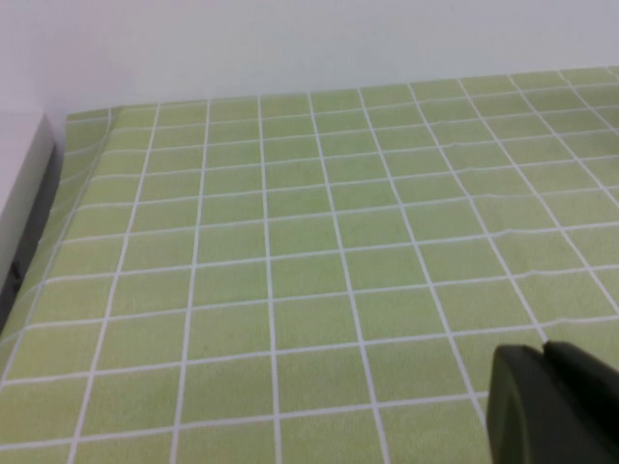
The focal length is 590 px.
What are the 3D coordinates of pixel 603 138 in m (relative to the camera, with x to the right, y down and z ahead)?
(0.238, -0.080, 0.483)

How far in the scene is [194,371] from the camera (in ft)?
1.081

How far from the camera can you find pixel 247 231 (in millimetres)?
428

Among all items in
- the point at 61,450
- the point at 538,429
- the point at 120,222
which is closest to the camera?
the point at 538,429

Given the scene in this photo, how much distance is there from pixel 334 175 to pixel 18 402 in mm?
274

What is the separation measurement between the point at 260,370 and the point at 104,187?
0.248 m

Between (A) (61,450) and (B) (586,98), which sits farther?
(B) (586,98)

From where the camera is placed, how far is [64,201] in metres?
0.470

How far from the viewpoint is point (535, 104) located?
21.28 inches

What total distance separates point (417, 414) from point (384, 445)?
0.024 meters

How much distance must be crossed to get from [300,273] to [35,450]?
180 millimetres

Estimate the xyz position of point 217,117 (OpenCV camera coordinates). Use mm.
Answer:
(-91, -117, 577)

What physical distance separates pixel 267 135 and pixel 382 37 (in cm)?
15.2

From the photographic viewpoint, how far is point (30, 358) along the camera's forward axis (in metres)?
0.346

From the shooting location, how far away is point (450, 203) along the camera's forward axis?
0.433 metres

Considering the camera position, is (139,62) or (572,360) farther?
(139,62)

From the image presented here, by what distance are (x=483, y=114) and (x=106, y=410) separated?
1.310ft

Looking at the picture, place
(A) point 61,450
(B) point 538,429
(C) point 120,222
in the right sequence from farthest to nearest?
(C) point 120,222 > (A) point 61,450 > (B) point 538,429

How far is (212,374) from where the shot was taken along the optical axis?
32.7 centimetres

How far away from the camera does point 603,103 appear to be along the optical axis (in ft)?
1.742

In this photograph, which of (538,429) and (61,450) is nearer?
(538,429)

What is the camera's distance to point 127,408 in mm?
313

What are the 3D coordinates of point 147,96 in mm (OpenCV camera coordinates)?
(-161, -140, 586)
